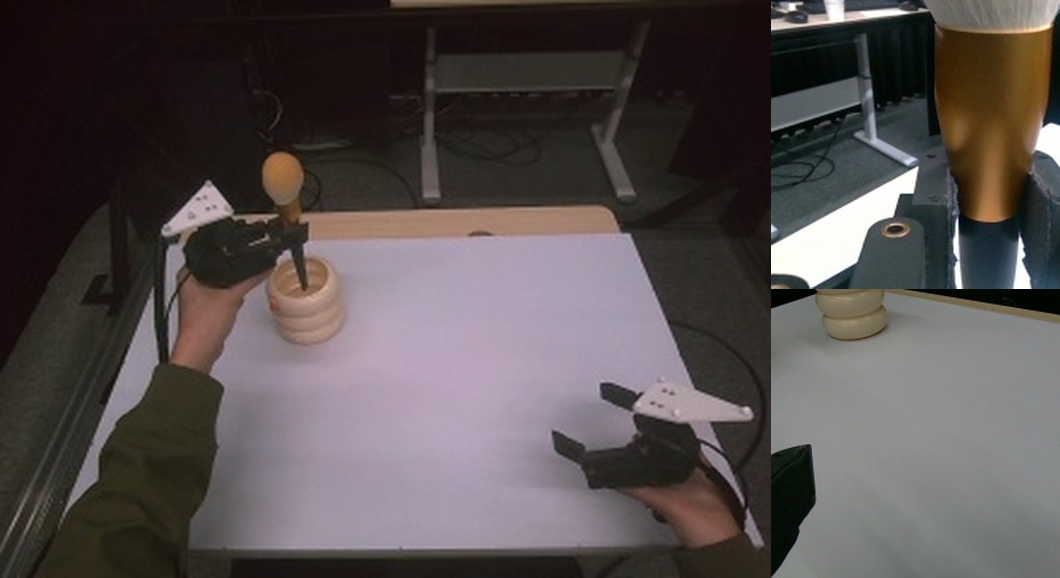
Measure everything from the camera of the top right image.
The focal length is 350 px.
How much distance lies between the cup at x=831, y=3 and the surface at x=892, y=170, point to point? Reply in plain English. Between the cup at x=831, y=3 and the surface at x=892, y=170, the distance is 0.883 m.
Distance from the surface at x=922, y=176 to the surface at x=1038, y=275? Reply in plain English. The straight-line distance between the surface at x=1038, y=275 and the surface at x=922, y=176 is 0.037 m.
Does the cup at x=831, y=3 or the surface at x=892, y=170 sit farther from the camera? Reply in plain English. Measured from the camera, the farther of the cup at x=831, y=3 and the surface at x=892, y=170 is the surface at x=892, y=170.
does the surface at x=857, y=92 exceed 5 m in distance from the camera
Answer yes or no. No.
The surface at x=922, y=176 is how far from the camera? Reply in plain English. Looking through the camera, the surface at x=922, y=176 is about 0.088 m away.
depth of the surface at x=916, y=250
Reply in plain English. Seen from the camera, the surface at x=916, y=250 lies at a depth of 0.064 m.
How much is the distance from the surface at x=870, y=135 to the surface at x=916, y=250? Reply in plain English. The real-world distance between the surface at x=870, y=135 and the surface at x=916, y=250 is approximately 1.965 m.
